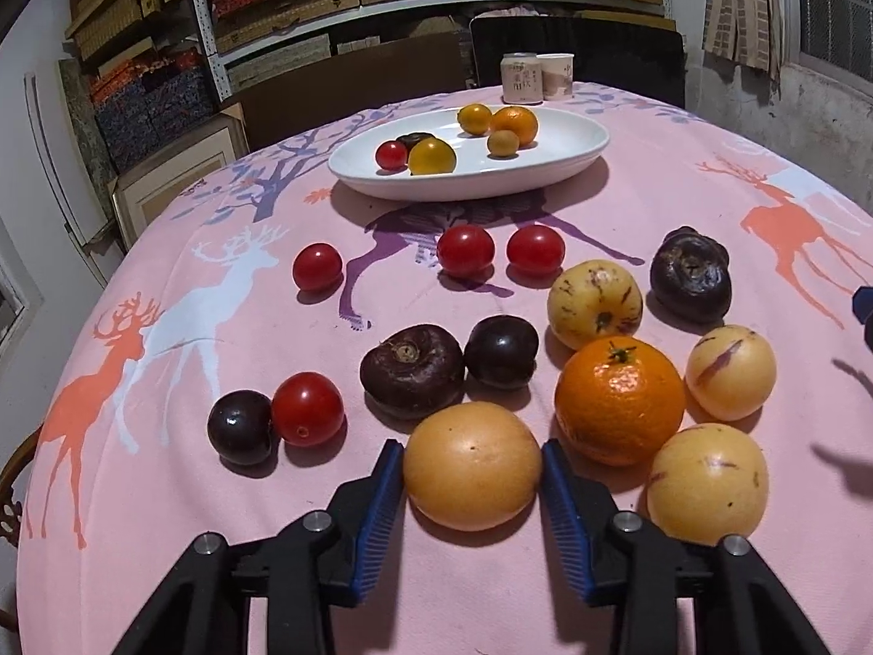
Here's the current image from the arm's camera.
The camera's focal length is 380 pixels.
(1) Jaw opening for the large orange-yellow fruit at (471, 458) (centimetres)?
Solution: 4.2 cm
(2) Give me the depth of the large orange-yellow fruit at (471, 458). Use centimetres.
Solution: 10.5 cm
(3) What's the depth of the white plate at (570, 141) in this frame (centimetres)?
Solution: 32.3 cm
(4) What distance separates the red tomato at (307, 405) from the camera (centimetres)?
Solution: 13.2 cm
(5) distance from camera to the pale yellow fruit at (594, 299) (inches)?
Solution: 5.5 in
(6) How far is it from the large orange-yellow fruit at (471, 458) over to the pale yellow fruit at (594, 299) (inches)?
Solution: 3.1 in
